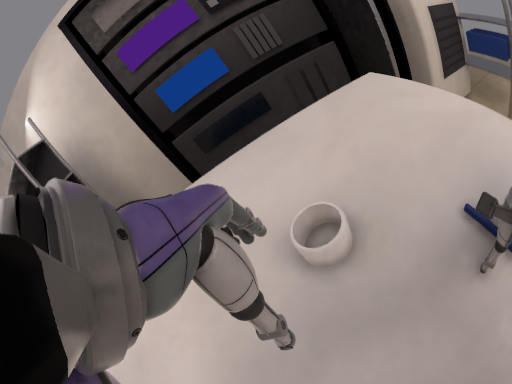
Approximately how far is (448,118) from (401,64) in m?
1.118

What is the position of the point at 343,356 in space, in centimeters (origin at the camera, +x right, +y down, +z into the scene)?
(12.5, 23.5, 20.0)

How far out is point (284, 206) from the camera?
480 mm

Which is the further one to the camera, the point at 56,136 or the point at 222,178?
the point at 56,136

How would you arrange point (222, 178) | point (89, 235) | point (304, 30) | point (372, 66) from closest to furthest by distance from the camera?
point (89, 235)
point (222, 178)
point (304, 30)
point (372, 66)

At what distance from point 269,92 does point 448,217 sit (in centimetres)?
134.3

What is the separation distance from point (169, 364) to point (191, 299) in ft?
0.601

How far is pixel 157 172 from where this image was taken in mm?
2332

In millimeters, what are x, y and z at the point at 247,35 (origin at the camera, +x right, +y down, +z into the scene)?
(-55, -1021, 1035)

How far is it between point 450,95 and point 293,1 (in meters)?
1.219

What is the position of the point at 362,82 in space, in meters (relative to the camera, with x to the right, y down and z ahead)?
(0.459, -0.472, 0.693)

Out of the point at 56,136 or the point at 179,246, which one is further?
the point at 56,136

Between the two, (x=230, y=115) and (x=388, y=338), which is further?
(x=230, y=115)

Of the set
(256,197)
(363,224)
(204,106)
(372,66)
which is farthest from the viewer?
(204,106)

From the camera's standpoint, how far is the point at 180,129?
65.54 inches

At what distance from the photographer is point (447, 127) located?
12.68 inches

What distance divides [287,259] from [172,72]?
52.53 inches

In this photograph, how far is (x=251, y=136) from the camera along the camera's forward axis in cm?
148.6

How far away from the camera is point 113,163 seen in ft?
6.937

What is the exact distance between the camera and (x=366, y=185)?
382mm

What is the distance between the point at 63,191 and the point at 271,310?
0.393 feet

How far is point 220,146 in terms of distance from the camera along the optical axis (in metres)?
1.484

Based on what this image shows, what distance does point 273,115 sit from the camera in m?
1.422
